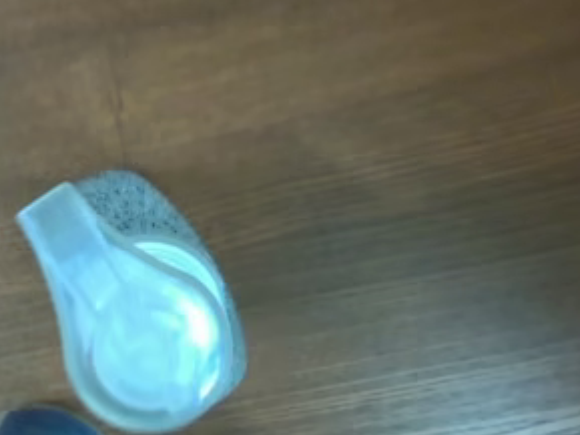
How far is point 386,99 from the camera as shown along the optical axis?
1.036 feet

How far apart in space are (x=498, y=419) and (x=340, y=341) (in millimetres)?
89

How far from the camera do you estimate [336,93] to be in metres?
0.310

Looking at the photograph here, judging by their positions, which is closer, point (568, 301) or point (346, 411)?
point (346, 411)

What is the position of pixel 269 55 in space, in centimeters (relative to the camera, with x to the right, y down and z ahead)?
(-1.0, -7.3, 30.3)

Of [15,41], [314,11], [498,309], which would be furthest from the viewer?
[498,309]

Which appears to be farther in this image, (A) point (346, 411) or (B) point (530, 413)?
(B) point (530, 413)

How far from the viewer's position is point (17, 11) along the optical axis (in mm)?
276

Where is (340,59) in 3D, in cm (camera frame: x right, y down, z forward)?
(2.1, -7.1, 31.0)

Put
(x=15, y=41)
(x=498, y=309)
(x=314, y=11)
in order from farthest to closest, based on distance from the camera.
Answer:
1. (x=498, y=309)
2. (x=314, y=11)
3. (x=15, y=41)

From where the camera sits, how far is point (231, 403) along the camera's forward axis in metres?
0.307

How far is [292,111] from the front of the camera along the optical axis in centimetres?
30.6

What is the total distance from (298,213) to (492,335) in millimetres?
112

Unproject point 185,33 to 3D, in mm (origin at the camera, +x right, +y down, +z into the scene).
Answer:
(-47, -83, 294)

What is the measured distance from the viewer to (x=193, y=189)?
11.71 inches

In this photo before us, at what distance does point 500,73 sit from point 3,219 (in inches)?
9.37

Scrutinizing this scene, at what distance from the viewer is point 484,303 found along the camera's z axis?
13.07 inches

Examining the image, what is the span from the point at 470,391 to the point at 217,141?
17.2 centimetres

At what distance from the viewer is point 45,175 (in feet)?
0.925

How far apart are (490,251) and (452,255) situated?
0.018m

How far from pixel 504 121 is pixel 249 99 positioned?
11.9 centimetres

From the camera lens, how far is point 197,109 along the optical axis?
0.972 feet

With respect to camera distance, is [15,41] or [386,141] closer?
[15,41]
